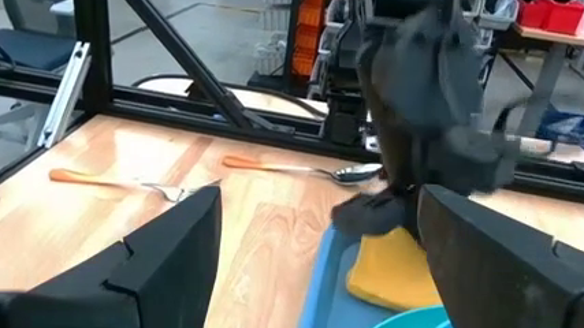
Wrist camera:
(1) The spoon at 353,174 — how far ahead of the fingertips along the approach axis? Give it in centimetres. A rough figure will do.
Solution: 39 cm
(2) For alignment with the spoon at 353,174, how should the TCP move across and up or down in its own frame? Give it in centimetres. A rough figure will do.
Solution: right by 8 cm, down by 19 cm
